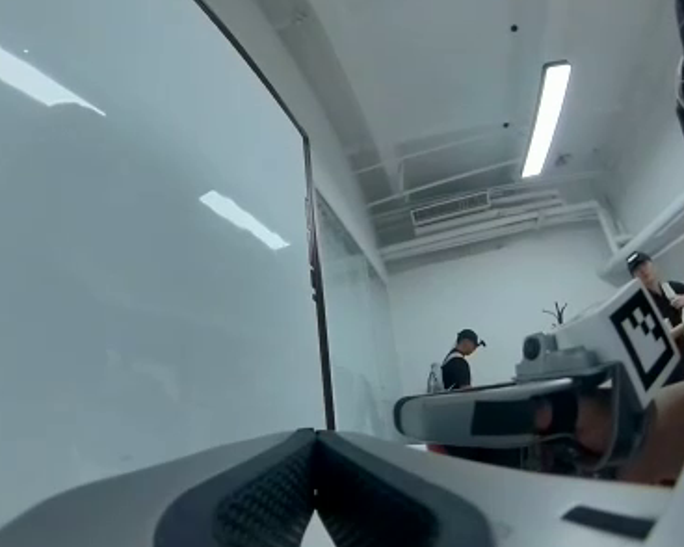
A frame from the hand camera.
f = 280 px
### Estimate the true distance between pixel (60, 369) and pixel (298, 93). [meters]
2.252m.

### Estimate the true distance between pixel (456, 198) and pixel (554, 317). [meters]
1.841m.

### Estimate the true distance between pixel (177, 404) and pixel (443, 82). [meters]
2.794m.

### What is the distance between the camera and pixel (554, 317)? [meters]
2.939m.

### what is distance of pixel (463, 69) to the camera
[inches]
78.8in.

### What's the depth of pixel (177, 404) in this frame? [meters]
0.150m.

